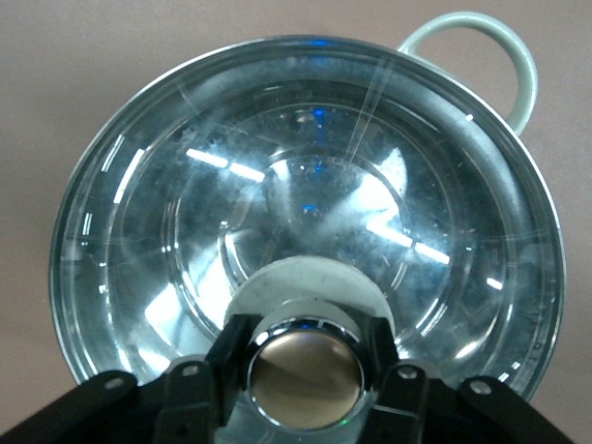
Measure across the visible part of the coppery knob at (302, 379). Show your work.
Physical size ≈ 3.7 cm
Endpoints: (248, 379), (361, 379)
Size in the image = 361 - 248 = 113 px
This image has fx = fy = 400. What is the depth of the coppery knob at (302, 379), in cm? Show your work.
Depth = focal length · physical size / size in the image = 400 · 3.7 / 113 = 13.1 cm
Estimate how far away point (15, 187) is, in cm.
31.0
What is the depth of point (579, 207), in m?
0.320
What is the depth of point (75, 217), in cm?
18.1
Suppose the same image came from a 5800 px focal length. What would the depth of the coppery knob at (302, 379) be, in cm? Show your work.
Depth = focal length · physical size / size in the image = 5800 · 3.7 / 113 = 189.9 cm
